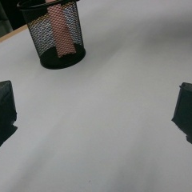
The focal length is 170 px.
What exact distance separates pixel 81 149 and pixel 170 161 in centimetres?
7.8

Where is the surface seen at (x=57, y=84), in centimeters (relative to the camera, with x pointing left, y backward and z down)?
(5.8, -25.3, -1.7)

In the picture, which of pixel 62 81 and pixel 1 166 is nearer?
pixel 1 166

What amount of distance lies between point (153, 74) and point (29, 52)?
0.25 metres

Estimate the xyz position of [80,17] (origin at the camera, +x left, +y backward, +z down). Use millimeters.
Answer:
(45, -487, -223)

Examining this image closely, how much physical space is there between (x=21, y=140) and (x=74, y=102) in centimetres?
7.5

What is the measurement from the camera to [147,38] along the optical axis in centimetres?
33.0

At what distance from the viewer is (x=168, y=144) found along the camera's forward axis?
0.16 m

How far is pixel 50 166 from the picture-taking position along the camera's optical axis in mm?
155

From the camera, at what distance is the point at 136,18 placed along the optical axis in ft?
1.36

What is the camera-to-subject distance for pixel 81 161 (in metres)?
0.16

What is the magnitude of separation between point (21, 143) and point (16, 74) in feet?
0.50

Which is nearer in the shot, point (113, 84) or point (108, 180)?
point (108, 180)

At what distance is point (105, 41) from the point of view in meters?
0.34

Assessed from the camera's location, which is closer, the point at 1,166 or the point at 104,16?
the point at 1,166

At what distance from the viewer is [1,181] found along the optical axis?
148mm

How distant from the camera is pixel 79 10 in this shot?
540mm
